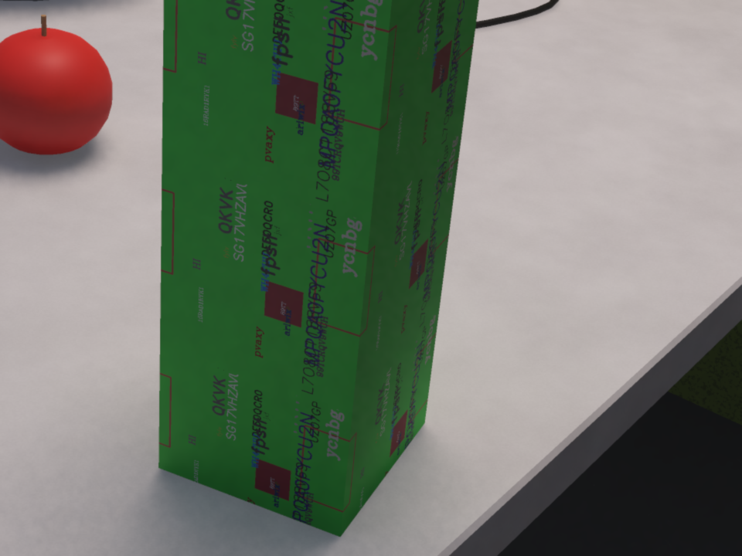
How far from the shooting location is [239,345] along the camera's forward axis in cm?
50.5

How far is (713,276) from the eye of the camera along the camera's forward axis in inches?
27.50

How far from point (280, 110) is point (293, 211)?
34 mm

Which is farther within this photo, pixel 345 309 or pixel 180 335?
pixel 180 335

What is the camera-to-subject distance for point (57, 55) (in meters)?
0.711

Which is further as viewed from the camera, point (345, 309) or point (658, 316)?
point (658, 316)

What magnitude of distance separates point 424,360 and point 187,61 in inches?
6.19

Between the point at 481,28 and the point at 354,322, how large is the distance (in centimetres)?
48.3

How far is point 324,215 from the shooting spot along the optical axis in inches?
18.30

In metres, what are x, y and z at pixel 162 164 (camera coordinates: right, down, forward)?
(-0.066, -0.036, 0.483)

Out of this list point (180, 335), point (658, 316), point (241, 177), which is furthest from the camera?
point (658, 316)

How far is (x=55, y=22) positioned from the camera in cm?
88.1

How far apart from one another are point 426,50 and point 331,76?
0.035 metres

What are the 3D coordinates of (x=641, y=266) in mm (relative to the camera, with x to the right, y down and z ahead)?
(125, -6, 701)

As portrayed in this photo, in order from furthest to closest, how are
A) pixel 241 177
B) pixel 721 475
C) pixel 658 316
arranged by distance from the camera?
pixel 721 475 > pixel 658 316 > pixel 241 177

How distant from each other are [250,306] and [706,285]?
27.5cm

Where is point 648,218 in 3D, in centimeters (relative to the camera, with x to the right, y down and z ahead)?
(13.6, -2.9, 74.0)

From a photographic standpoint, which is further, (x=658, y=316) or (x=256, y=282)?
(x=658, y=316)

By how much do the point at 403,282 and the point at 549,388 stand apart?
129mm

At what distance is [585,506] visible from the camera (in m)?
1.504

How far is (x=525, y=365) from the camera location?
0.625 m

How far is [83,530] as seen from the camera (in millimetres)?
519

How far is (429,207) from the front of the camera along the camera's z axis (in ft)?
1.669
